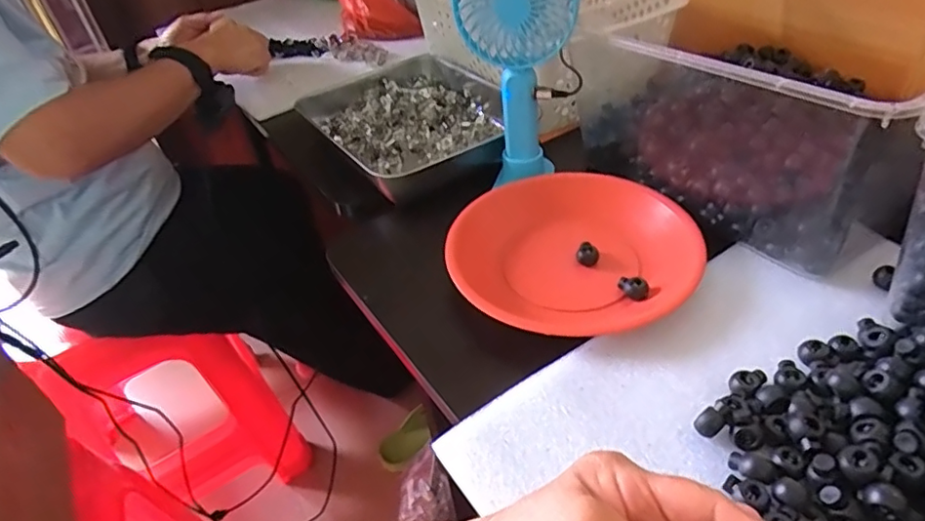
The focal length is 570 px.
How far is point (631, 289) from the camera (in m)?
0.422
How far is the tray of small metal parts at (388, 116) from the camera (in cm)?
67.3
